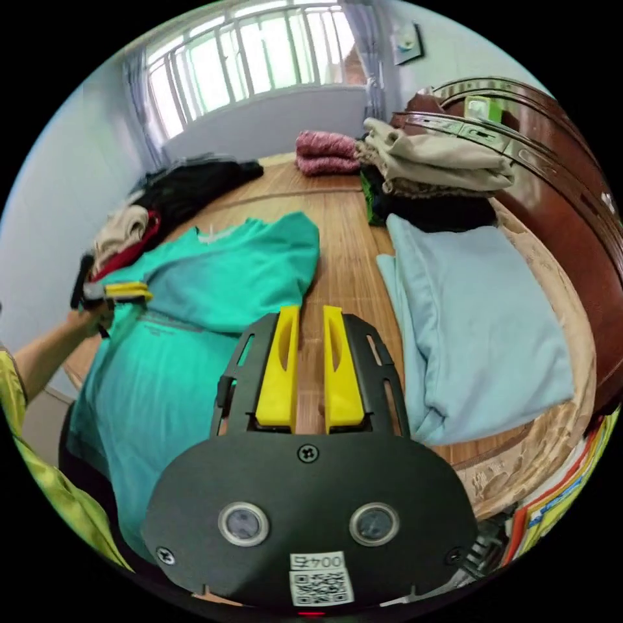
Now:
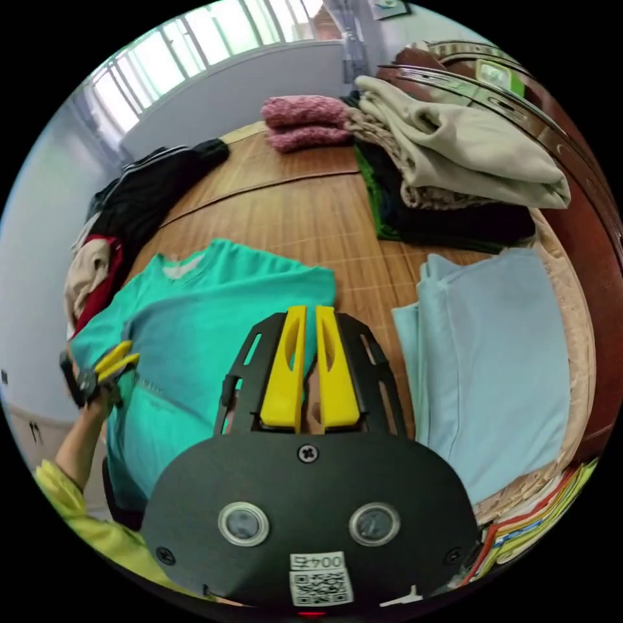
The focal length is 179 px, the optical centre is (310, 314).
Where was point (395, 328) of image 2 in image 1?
[380, 273]
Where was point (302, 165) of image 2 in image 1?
[320, 184]
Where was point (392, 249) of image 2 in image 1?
[380, 232]
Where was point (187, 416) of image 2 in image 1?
[186, 337]
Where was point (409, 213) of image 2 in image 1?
[389, 202]
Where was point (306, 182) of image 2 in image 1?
[322, 193]
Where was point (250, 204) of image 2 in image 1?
[277, 203]
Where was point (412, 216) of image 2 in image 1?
[392, 205]
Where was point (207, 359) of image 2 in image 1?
[224, 287]
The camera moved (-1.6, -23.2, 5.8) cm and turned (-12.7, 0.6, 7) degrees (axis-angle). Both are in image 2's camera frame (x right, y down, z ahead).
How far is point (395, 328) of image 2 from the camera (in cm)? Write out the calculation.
In image 1: (380, 273)
Lens distortion: small
Without the rotation = (380, 273) rotated by (12.7, -0.6, -7) degrees = (375, 219)
Parallax in y = 219 − 328 = -109 px
Pixels from centre = 219 − 314 = -95 px
Depth = (focal length × move down − pixels from centre × move ahead) ÷ parallax = (179 × (-23.2) − (-95) × 5.8) ÷ (-109) = (-4152.8 − (-551)) ÷ (-109) = -3601.8 ÷ (-109) = 33.0 cm
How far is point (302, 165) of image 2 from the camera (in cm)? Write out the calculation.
In image 1: (320, 184)
Lens distortion: too large to triangulate
Depth by eye ≈ 51.9 cm
